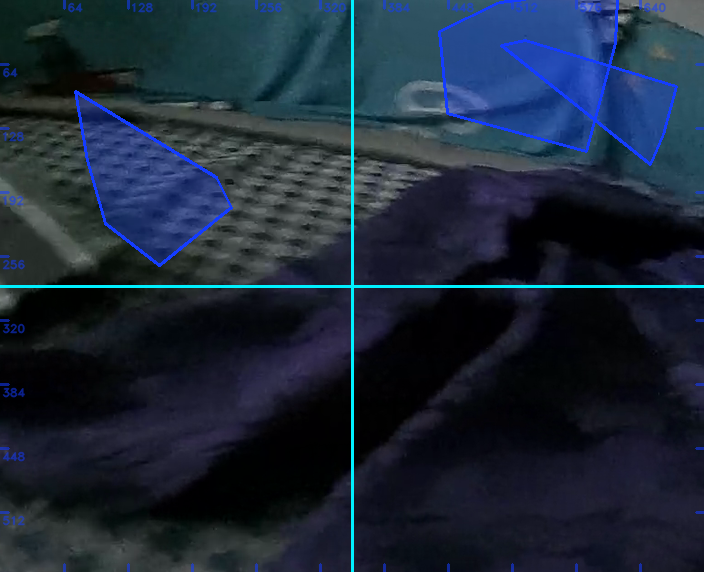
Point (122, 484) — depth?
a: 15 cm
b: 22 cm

b: 22 cm

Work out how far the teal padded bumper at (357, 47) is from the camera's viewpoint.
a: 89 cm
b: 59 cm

b: 59 cm

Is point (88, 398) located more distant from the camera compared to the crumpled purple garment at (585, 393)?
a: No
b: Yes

a: No

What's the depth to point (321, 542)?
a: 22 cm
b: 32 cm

a: 22 cm

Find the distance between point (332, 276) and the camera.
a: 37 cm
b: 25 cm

a: 37 cm

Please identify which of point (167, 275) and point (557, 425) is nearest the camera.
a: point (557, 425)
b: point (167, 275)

a: point (557, 425)

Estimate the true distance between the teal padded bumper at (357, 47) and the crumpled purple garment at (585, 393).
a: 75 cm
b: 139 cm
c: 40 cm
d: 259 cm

c: 40 cm

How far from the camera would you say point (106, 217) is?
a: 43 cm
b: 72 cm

a: 43 cm

